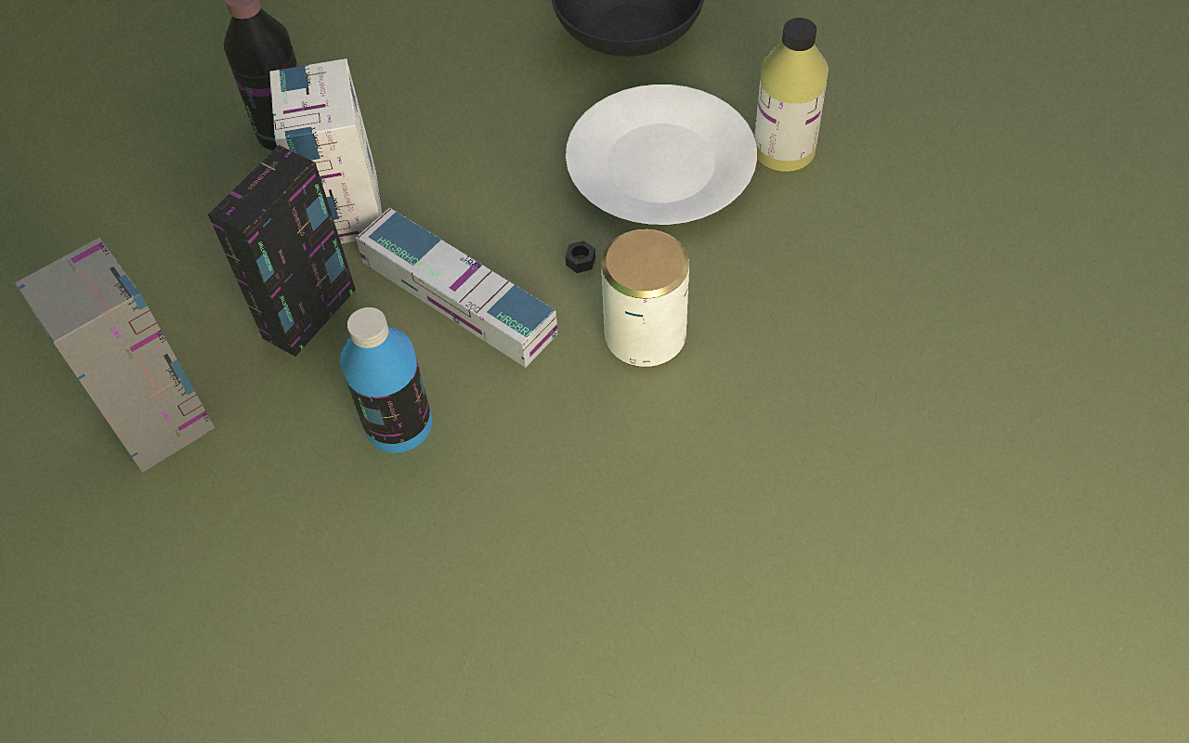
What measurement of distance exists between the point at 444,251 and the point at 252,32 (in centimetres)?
27.7

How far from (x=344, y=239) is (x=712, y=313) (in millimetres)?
363

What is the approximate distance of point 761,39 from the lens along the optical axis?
53.18 inches

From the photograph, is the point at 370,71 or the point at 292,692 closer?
the point at 292,692

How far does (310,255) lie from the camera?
1088mm

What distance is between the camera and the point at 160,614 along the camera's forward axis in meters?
1.00

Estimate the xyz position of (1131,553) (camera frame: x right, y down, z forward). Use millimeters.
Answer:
(431, 146, 1002)

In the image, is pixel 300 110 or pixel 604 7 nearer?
pixel 300 110

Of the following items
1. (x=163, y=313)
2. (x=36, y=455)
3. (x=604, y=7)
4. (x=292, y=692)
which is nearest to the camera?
(x=292, y=692)

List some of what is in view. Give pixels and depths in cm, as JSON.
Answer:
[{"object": "box", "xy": [458, 286], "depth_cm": 112.8}]

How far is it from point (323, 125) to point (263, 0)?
408 mm

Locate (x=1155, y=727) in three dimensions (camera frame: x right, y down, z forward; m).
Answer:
(0.415, 0.264, 0.924)

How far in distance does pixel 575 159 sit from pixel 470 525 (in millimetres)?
403

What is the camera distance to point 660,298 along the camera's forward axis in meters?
1.03

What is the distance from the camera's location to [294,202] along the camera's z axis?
3.392ft

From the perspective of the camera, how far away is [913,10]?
4.488 ft

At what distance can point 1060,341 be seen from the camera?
1.12 m

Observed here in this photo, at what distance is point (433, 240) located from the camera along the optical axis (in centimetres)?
115.9
